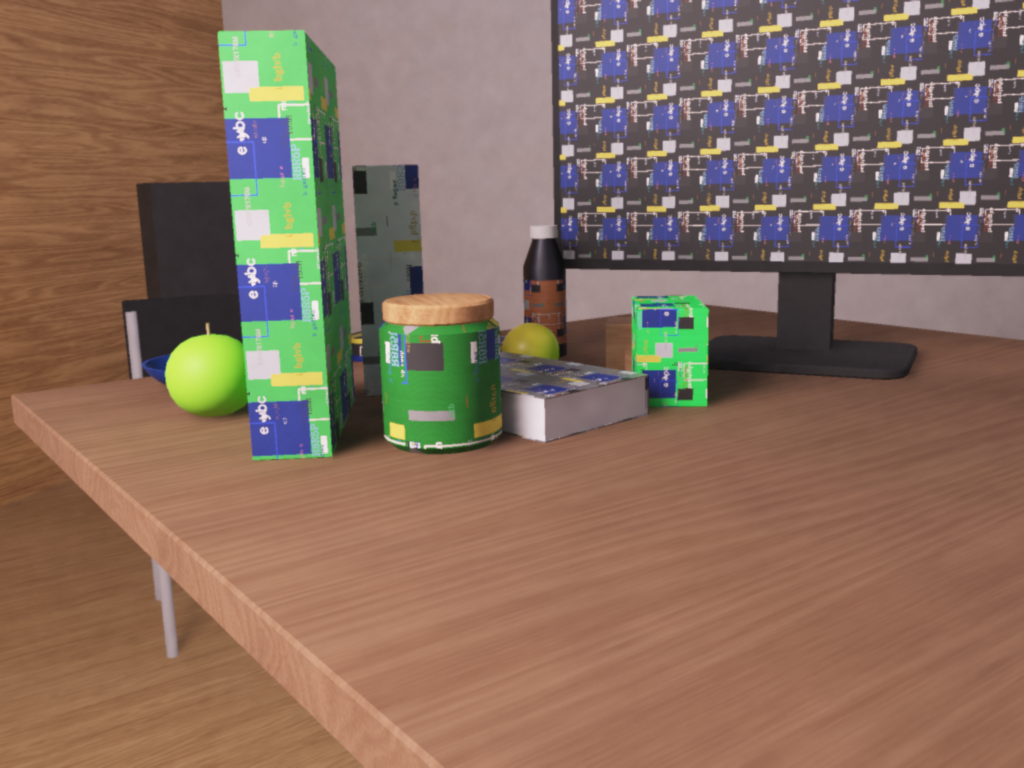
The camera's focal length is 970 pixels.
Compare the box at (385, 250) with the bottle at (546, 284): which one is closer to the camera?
the box
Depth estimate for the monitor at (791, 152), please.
approx. 990 mm
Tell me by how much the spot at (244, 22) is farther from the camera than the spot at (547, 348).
approx. 3683 mm
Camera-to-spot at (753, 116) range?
approx. 1000 mm
